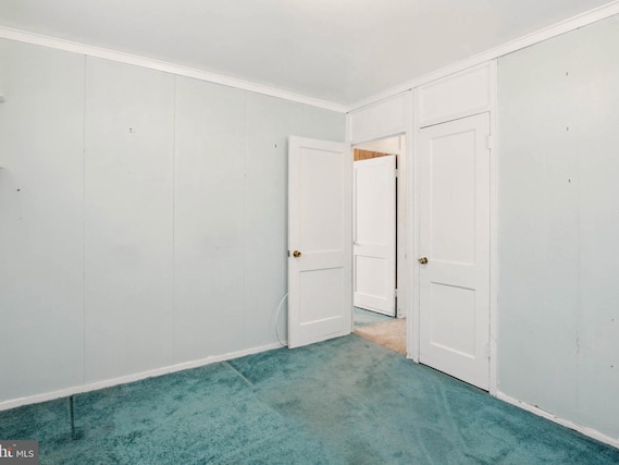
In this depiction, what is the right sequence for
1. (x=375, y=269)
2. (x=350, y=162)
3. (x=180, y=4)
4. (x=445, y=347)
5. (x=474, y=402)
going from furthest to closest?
1. (x=375, y=269)
2. (x=350, y=162)
3. (x=445, y=347)
4. (x=474, y=402)
5. (x=180, y=4)

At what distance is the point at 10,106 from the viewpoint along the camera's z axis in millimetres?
2425

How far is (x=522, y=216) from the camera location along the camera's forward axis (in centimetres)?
248

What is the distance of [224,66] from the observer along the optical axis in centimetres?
300

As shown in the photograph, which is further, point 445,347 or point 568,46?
point 445,347

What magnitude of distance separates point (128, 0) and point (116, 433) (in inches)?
102

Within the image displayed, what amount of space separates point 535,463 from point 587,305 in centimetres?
97

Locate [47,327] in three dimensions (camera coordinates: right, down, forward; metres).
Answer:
(-1.88, 0.68, 2.55)

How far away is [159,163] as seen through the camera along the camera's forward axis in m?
2.93

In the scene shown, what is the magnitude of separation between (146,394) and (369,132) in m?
3.11

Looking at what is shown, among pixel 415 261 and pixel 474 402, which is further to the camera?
pixel 415 261

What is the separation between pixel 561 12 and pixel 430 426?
2.67m

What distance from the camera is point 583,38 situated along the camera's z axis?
2188mm

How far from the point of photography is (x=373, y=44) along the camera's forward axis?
102 inches

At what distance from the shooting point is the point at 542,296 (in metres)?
2.38

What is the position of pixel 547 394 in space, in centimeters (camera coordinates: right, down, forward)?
(157, 107, 234)

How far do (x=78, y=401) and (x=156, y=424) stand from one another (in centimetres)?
71

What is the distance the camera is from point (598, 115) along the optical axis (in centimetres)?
213

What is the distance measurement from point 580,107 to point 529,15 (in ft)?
2.14

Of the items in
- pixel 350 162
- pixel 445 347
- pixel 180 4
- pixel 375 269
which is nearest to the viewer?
pixel 180 4

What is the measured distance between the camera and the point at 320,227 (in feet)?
12.2

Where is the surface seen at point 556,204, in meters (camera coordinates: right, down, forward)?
(1.61, -0.18, 2.31)

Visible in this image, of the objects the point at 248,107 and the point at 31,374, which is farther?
the point at 248,107
